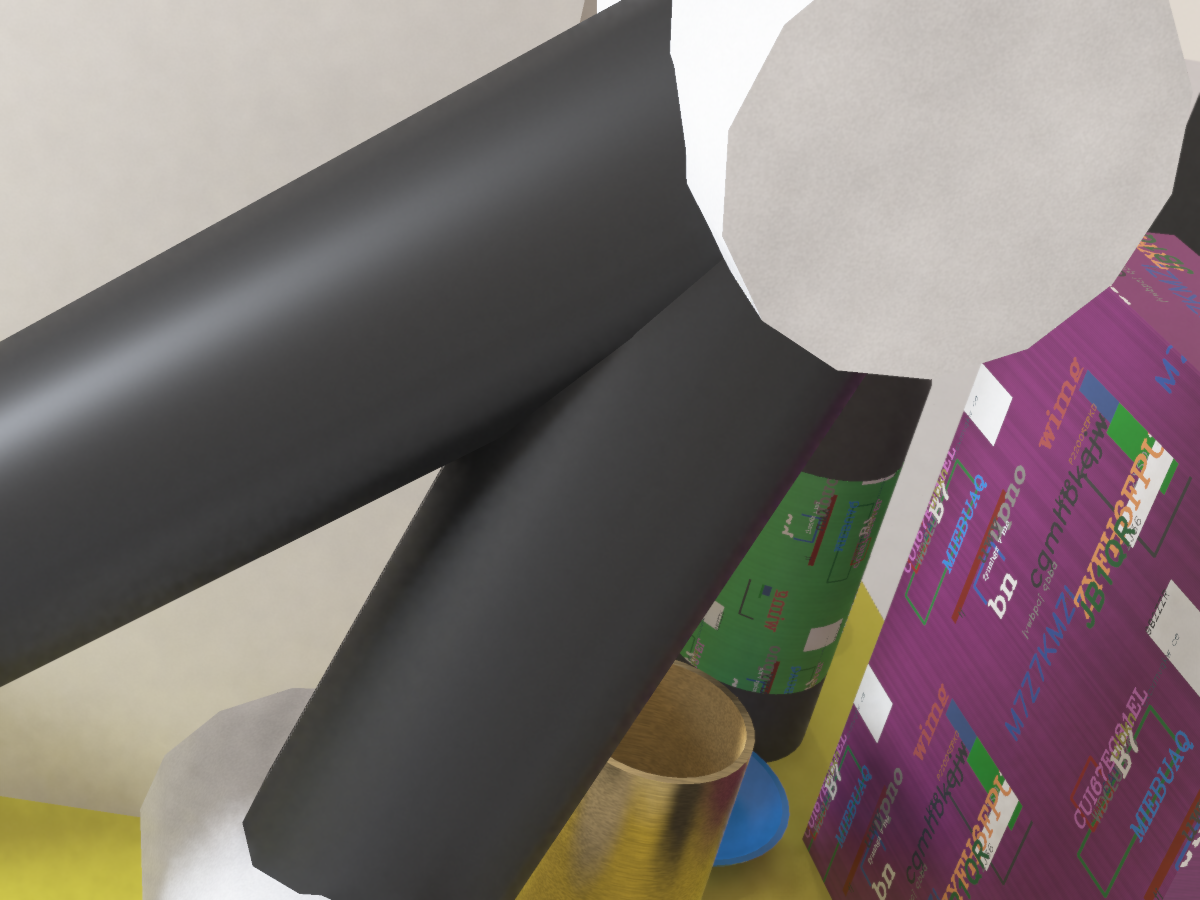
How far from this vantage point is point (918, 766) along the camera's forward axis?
0.658 m

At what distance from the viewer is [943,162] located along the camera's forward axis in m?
0.344

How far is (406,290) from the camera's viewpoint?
0.373 m

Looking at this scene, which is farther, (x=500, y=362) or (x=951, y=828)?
(x=951, y=828)

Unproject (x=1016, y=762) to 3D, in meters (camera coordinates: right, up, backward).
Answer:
(0.141, -0.106, -0.598)

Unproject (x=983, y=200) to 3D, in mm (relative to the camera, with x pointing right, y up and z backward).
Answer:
(76, 50, -351)

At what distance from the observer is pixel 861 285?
355 mm

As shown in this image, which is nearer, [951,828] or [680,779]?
[680,779]

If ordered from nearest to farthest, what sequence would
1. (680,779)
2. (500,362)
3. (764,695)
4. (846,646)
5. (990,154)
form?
(990,154) < (500,362) < (680,779) < (764,695) < (846,646)

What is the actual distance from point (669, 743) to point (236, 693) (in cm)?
16.0

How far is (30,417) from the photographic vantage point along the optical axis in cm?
39.5

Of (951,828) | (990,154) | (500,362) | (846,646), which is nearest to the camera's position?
(990,154)

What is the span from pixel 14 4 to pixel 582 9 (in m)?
0.165

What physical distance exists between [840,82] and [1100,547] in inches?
10.83

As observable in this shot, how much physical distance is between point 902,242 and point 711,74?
0.051m

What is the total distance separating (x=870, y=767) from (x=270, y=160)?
33.4cm

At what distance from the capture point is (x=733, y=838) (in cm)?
73.0

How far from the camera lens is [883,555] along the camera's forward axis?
2639mm

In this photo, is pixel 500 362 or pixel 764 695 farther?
pixel 764 695

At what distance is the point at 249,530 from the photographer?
402mm

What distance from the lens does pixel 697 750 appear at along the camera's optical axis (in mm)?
652

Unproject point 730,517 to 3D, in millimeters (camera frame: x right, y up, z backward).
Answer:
(30, -15, -403)

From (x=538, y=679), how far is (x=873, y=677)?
307 mm
